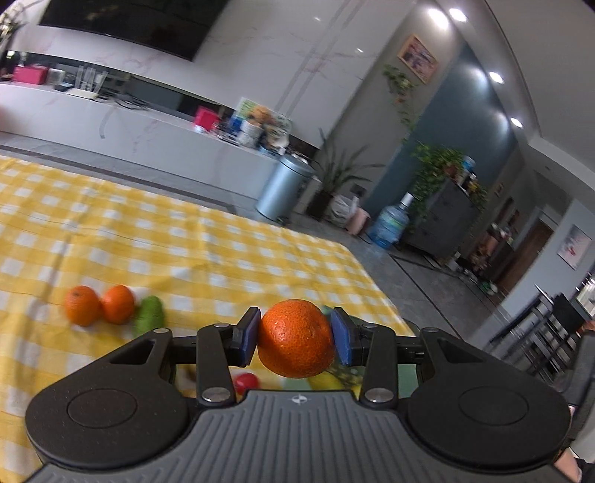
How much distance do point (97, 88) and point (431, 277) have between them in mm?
3352

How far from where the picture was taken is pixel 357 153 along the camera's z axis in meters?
2.20

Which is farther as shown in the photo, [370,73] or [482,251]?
[482,251]

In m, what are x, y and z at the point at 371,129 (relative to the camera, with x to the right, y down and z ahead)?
(0.626, -1.024, 2.193)

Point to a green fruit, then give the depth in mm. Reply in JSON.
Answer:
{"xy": [149, 315], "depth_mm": 256}

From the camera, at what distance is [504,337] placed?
2161mm

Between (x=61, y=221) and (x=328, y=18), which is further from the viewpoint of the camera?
(x=328, y=18)

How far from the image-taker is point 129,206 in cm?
43.0

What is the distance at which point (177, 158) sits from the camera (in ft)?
4.92

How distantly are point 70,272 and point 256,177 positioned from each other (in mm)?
1611

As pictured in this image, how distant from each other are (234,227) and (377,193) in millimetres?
2303

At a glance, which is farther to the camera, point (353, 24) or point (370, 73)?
point (370, 73)

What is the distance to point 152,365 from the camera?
2.71 inches

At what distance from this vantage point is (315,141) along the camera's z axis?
2.08 m

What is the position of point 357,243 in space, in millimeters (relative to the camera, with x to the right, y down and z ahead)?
(489, -41, 2299)

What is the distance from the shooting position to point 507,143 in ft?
9.54

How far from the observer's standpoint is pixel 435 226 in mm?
2867

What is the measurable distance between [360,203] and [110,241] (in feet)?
8.24

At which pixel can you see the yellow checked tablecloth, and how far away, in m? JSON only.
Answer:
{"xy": [185, 242], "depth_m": 0.446}
